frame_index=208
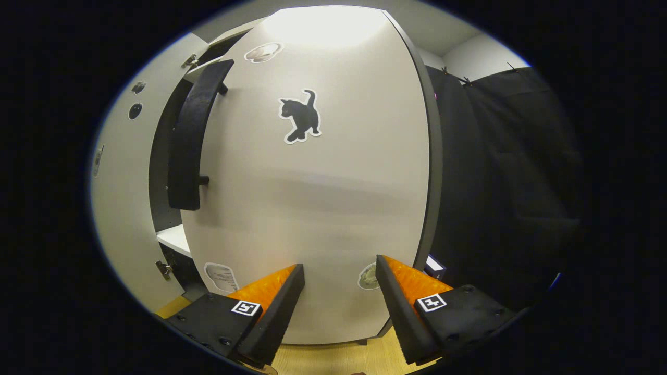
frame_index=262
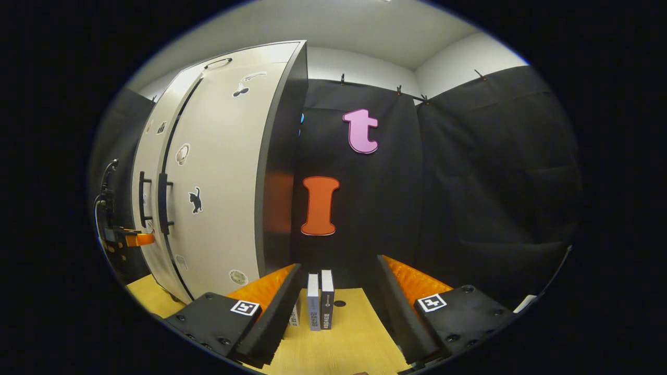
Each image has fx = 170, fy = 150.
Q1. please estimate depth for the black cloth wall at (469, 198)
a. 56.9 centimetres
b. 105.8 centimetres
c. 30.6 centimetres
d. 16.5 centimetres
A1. a

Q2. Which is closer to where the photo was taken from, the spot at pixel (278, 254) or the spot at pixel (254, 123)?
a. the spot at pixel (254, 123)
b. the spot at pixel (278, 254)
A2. a

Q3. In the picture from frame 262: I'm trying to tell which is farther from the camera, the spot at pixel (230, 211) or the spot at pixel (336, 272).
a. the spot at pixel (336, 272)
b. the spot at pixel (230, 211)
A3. a

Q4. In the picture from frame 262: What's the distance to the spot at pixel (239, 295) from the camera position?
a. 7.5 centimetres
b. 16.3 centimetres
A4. a

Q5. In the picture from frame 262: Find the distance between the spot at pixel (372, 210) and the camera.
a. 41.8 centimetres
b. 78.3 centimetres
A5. b

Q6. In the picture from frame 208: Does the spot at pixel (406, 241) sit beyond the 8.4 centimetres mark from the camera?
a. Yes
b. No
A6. a

